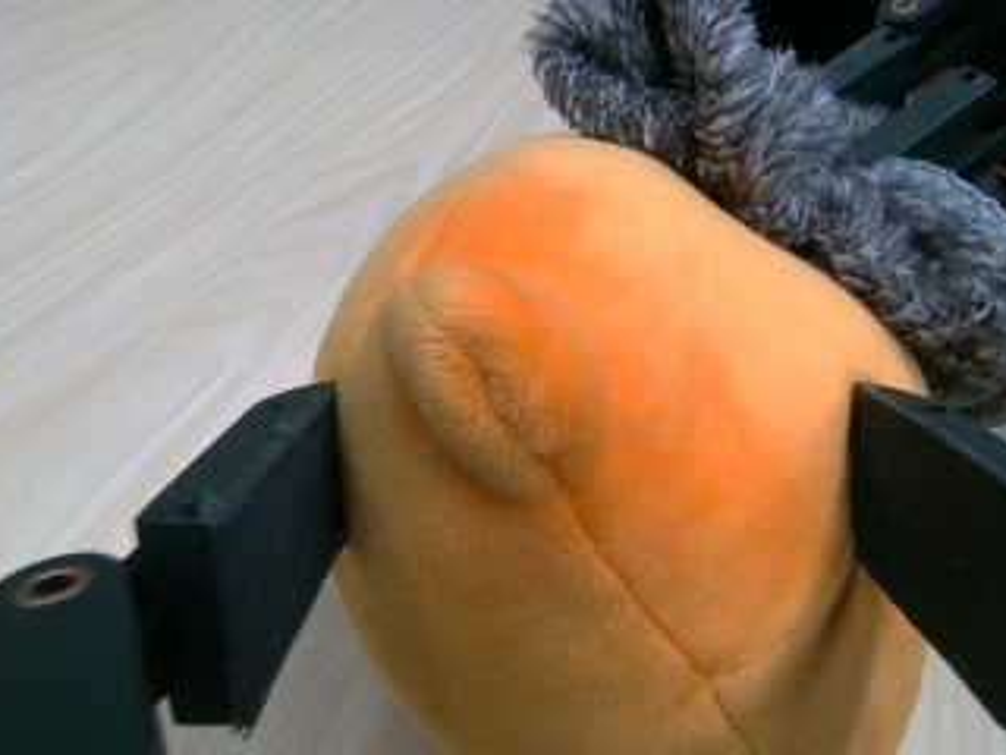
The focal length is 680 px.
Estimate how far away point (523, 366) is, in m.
0.073
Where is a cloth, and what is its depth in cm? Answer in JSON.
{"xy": [661, 80], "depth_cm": 12.2}
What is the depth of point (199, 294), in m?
0.217
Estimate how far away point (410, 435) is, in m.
0.081
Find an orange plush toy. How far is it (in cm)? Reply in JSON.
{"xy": [592, 360], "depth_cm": 7.6}
